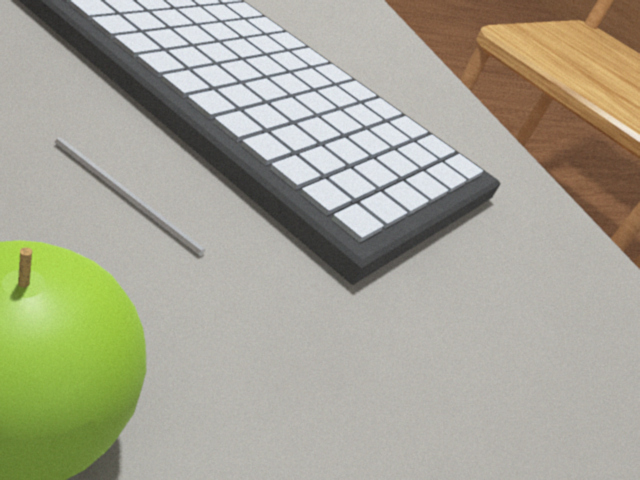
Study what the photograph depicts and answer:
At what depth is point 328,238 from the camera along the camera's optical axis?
0.914 feet

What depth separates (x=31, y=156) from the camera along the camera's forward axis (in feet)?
0.906

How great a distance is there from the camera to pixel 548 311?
312 mm

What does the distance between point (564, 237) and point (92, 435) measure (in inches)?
11.24

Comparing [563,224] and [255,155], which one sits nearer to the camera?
[255,155]

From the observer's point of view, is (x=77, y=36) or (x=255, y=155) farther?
(x=77, y=36)

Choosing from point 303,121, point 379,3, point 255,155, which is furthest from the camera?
point 379,3

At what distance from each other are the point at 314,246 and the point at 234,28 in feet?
0.560

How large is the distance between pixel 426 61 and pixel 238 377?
34.0 centimetres

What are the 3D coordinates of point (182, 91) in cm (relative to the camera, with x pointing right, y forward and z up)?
(-6.5, 32.0, 7.0)

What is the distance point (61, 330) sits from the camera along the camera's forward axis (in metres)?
0.150

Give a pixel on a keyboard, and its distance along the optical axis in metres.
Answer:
[280, 124], 0.327 metres

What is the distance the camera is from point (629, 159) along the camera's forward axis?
2.171 meters

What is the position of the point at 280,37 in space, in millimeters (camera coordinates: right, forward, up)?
(-24, 402, 121)

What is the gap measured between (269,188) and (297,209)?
0.65 inches

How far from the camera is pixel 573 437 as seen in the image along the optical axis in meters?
0.256

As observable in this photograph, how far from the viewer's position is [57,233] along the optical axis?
24.9 centimetres

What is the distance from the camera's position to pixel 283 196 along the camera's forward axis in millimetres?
289
